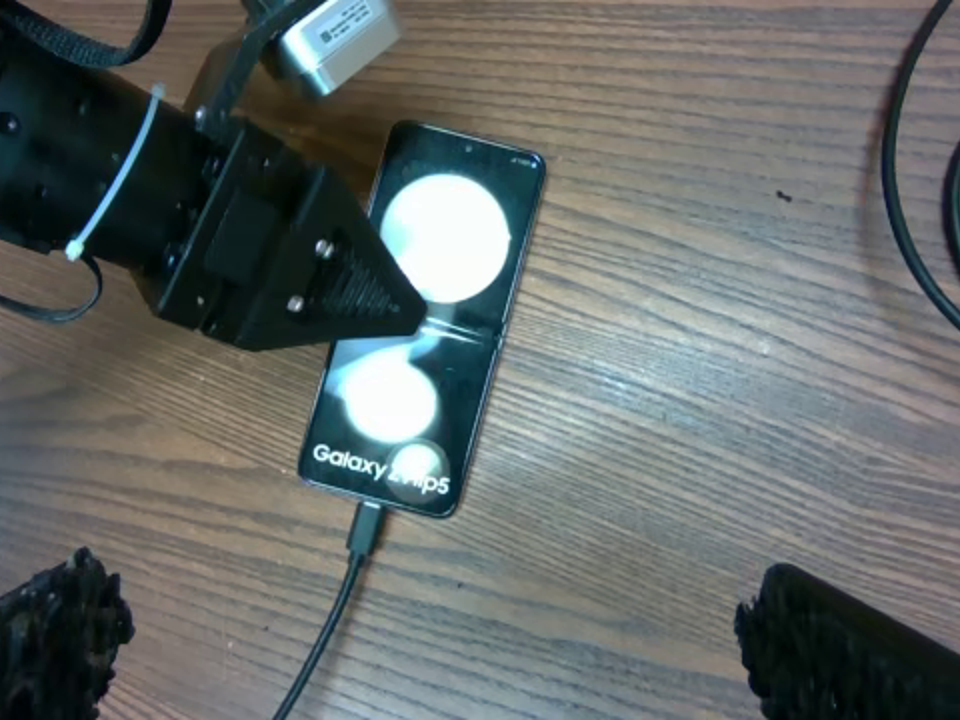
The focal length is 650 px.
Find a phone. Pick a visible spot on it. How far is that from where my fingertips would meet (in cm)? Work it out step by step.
Where the fingertips would meet: pixel (443, 595), depth ≈ 9.5 cm
Phone: pixel (395, 423), depth ≈ 28.4 cm
Ahead = object depth - fingertip depth = 28.4 - 9.5 = 18.9 cm
Right of the fingertips ≈ -2.1 cm
Down from the fingertips ≈ -0.6 cm
Total distance = √(ahead² + right² + down²) = √(18.9² + (-2.1)² + (-0.6)²) = 19.0 cm
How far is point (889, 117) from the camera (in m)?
0.248
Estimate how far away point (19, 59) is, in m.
0.173
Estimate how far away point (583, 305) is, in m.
0.279
